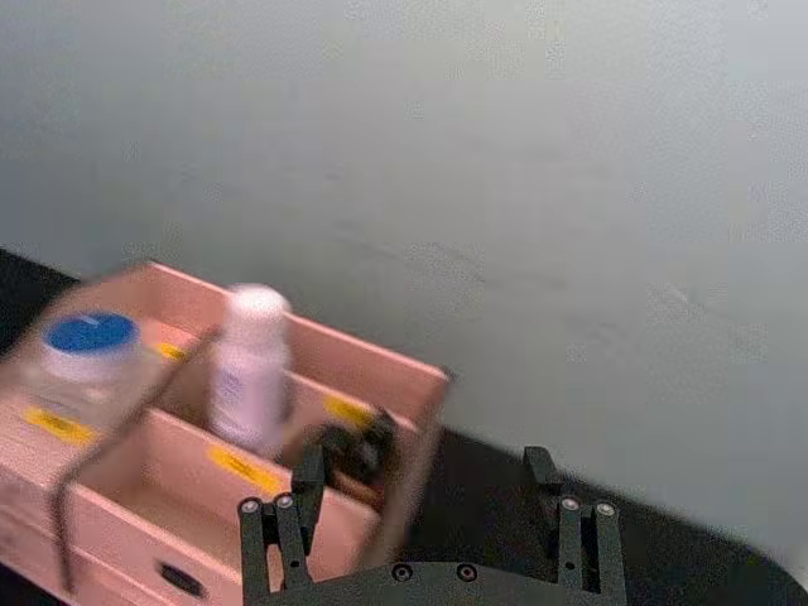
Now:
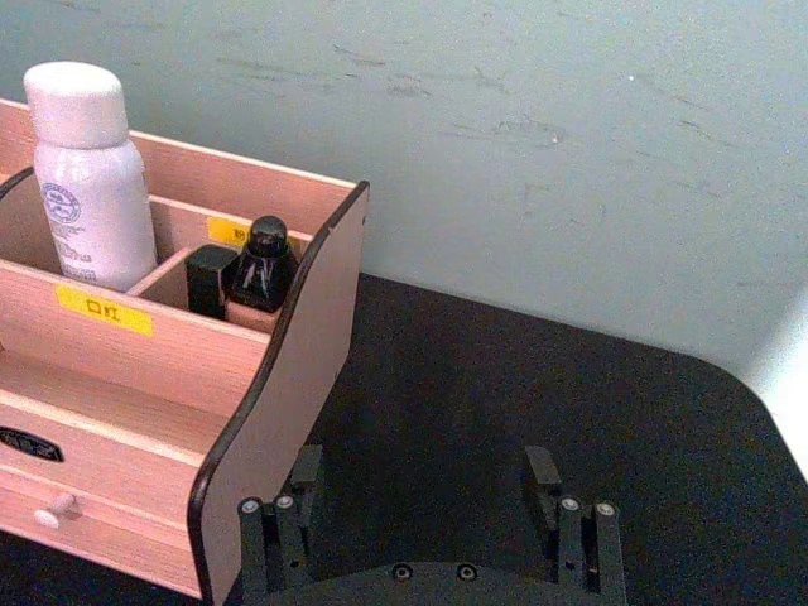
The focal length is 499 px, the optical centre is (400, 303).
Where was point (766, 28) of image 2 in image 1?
[797, 275]
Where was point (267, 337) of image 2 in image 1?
[371, 513]
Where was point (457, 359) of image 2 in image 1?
[514, 521]
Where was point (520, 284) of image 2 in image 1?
[575, 452]
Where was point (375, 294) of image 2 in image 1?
[442, 446]
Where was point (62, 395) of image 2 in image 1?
[196, 530]
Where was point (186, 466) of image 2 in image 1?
out of view
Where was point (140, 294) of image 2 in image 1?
[273, 458]
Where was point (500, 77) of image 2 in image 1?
[567, 283]
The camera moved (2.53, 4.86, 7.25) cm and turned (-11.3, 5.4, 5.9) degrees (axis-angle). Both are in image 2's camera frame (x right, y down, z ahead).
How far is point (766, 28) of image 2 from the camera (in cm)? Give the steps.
In image 1: (797, 275)
Lens distortion: small
Corrected for the turn = (797, 275) rotated by (11.3, -5.4, -5.9) degrees = (729, 142)
Parallax in y = 142 − 28 = 114 px
Pixels from centre = 142 − 303 = -161 px
Depth = (focal length × move down − pixels from centre × move ahead) / parallax = (499 × 4.86 − (-161) × 7.25) / 114 = (2425.14 − (-1167.25)) / 114 = 3592.39 / 114 = 31.5 cm
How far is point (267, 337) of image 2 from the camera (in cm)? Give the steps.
In image 1: (371, 513)
Lens distortion: small
Corrected for the turn = (371, 513) rotated by (11.3, -5.4, -5.9) degrees = (342, 410)
Parallax in x = 342 − 267 = 75 px
Pixels from centre = 342 − 400 = -58 px
Depth = (focal length × move right − pixels from centre × move ahead) / parallax = (499 × 2.53 − (-58) × 7.25) / 75 = (1262.47 − (-420.5)) / 75 = 1682.97 / 75 = 22.4 cm
